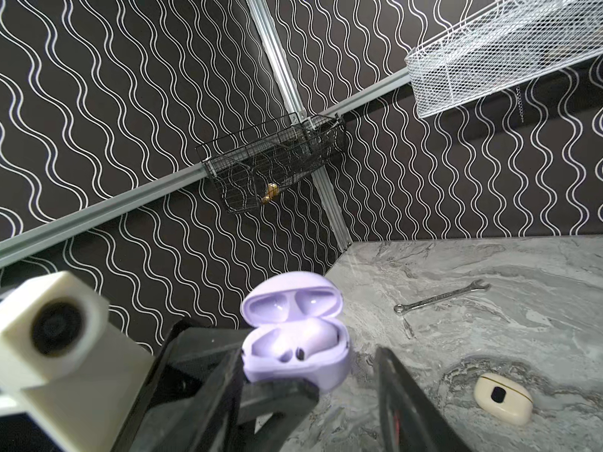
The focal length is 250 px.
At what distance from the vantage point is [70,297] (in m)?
0.11

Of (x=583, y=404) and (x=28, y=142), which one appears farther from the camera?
(x=28, y=142)

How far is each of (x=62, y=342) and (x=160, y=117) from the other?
51.9cm

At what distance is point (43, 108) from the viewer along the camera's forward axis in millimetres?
403

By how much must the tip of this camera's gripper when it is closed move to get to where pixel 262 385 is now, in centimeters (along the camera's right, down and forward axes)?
(-1.8, 1.4, 1.2)

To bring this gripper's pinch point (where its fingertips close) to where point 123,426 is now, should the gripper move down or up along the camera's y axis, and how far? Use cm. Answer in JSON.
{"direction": "down", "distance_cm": 4.4}

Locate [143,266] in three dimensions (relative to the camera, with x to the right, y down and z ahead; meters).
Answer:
(-0.299, 0.072, 0.489)

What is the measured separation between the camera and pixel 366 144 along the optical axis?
0.72 meters

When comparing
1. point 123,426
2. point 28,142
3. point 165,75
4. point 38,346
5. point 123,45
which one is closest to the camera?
point 38,346

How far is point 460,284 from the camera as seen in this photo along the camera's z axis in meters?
0.49

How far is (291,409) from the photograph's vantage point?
10.7 cm

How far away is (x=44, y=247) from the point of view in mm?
380

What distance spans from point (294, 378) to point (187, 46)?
0.68 meters

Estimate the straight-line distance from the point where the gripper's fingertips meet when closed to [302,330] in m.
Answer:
0.02

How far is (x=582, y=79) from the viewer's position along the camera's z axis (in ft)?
1.36

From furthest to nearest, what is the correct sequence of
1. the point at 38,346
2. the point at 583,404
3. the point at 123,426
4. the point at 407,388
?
the point at 583,404 → the point at 123,426 → the point at 38,346 → the point at 407,388

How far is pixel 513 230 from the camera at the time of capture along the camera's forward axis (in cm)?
57.5

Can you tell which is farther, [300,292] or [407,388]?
[300,292]

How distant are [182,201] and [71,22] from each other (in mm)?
325

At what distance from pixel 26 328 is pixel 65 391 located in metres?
0.03

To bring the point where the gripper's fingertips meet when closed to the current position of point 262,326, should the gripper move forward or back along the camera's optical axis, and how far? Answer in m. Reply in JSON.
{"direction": "forward", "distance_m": 0.023}

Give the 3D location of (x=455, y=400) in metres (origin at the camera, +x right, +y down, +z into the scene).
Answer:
(0.202, 0.213, 0.330)

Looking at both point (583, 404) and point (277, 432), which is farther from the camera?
point (583, 404)

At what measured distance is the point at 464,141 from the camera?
1.848ft

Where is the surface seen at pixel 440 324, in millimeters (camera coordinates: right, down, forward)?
(241, 159, 436)

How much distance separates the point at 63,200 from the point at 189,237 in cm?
20.5

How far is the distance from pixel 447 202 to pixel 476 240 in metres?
0.11
